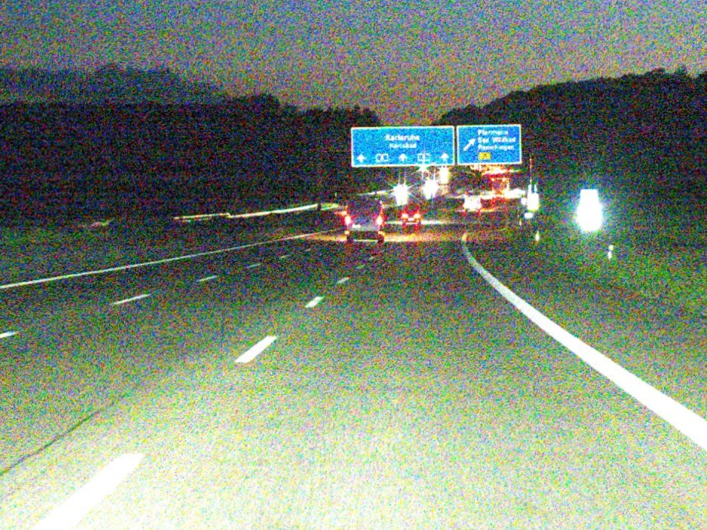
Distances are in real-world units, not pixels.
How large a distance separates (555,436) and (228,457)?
313 centimetres

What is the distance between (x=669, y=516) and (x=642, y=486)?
1609 millimetres

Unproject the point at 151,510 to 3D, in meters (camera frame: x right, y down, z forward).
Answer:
(-1.09, 1.32, 13.94)

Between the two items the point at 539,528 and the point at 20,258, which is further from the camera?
the point at 20,258

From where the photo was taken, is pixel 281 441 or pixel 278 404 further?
pixel 278 404

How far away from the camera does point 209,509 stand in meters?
14.0

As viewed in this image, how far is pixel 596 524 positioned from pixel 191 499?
2.36 metres

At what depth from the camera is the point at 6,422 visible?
19826 millimetres

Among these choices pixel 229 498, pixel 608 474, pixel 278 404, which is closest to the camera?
pixel 229 498

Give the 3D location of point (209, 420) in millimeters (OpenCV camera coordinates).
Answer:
(-1138, 1215, 20358)

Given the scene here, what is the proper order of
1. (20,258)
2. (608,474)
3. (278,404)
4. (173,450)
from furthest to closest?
(20,258) > (278,404) > (173,450) > (608,474)

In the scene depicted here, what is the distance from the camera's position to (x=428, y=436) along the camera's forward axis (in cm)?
1893

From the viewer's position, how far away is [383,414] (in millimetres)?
21281

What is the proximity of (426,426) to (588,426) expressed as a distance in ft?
4.22

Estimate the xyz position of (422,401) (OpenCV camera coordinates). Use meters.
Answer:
(0.61, 1.21, 22.91)

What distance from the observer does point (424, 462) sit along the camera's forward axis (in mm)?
17001

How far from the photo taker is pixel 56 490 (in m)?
14.9

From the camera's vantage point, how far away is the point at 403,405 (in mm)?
22432

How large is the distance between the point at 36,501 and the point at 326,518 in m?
1.72

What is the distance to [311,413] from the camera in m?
21.4

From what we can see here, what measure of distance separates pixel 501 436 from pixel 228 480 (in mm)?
3735

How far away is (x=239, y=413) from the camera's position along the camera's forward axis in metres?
21.3
